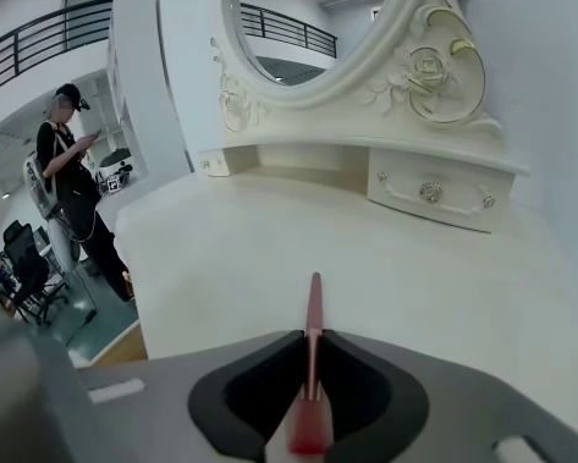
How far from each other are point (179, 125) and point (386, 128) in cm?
129.5

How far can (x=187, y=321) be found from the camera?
0.543ft

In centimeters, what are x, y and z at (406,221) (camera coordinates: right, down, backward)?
(15.7, -1.5, -21.9)

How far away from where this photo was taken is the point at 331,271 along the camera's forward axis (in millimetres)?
180

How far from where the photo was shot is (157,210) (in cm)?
46.0

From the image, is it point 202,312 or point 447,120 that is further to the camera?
point 447,120

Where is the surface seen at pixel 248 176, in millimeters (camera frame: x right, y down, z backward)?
(-113, -153, -508)

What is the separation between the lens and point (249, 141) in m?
0.398

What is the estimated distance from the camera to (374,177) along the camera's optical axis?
0.798 feet

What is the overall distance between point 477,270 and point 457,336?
0.086 m

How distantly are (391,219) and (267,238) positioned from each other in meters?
0.173

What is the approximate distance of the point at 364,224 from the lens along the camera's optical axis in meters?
0.233

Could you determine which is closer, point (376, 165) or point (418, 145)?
point (418, 145)

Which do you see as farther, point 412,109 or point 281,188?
point 281,188

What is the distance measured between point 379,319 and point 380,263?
0.212 feet

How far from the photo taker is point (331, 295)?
0.158m

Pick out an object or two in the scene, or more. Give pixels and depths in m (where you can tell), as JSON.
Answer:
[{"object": "slim red pen", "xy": [313, 302]}, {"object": "dressing table", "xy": [438, 292], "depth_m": 0.129}]

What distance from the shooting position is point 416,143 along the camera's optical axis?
18.7 centimetres
